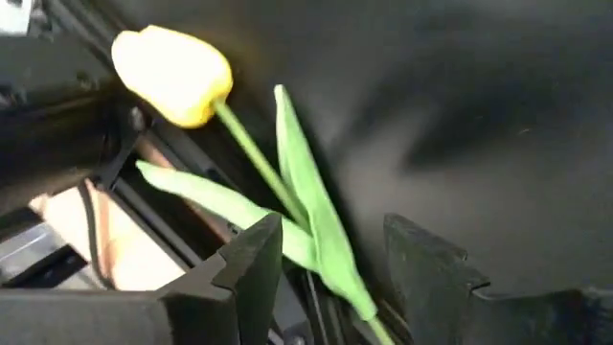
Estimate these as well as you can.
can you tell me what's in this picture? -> a yellow tulip with a green stem and leaves lies across a dark surface and its edge, with dark gripper fingers at the bottom of the view.
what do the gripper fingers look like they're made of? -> they look like dark plastic or rubber.
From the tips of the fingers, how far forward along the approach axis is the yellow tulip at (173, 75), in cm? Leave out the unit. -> 3.4
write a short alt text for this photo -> a yellow tulip lying on a dark surface, seen from just above a gripper.
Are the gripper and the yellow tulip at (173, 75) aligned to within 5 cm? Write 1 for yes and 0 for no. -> 0
